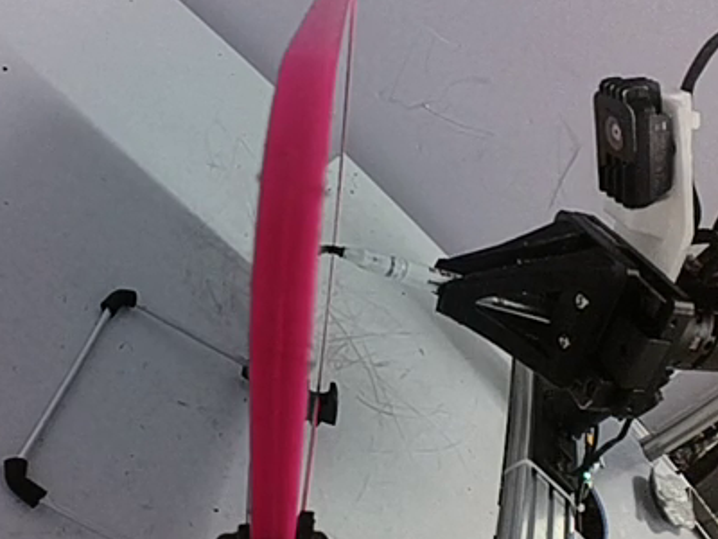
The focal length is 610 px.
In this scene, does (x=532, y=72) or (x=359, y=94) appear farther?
(x=359, y=94)

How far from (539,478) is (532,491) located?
26 mm

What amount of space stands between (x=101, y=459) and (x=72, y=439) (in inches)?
0.73

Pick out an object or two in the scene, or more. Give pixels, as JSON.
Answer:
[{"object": "wire stand", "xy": [61, 392]}]

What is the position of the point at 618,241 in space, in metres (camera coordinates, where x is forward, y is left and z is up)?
(0.284, -0.128, 0.013)

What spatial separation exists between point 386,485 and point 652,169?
0.30 metres

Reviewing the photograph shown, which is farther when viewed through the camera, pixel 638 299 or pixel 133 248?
pixel 133 248

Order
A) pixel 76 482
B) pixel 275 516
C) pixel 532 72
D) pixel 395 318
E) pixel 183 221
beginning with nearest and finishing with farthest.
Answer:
pixel 275 516, pixel 76 482, pixel 183 221, pixel 395 318, pixel 532 72

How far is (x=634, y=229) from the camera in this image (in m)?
0.27

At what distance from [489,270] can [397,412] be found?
0.26 m

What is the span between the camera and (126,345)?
349mm

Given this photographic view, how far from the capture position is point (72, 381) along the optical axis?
307 millimetres

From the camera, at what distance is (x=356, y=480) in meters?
0.42

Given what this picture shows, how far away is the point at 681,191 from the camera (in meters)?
0.25

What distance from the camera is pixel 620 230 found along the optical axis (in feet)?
0.93

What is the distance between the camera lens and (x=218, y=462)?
346 millimetres

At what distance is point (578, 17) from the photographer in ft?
2.16

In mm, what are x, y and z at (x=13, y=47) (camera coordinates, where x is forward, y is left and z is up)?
(437, 291, 189)
